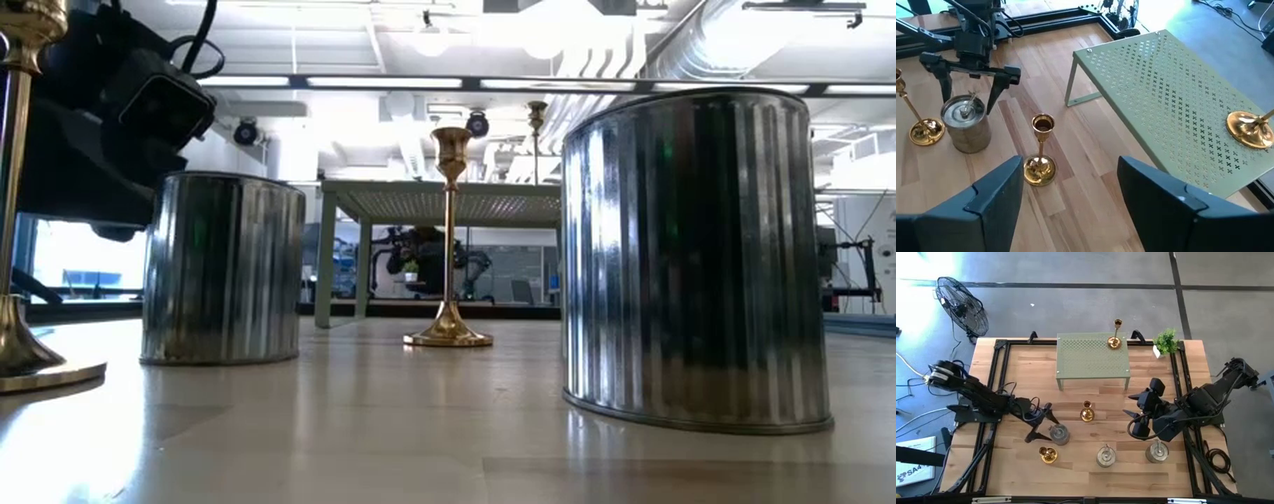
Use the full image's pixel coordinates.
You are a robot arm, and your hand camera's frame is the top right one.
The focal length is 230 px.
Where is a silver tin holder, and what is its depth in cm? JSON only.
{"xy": [966, 124], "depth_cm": 38.9}
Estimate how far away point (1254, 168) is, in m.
0.311
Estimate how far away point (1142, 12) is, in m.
2.474
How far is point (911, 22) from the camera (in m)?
0.664
